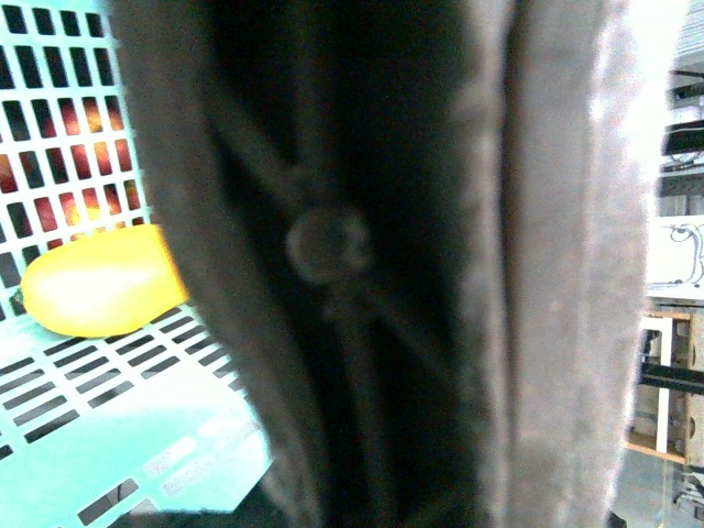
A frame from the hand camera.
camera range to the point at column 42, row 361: 10 inches
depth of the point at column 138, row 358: 10 inches
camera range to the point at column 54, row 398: 9 inches
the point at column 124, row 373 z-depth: 10 inches
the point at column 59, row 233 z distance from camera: 11 inches
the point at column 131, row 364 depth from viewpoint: 10 inches
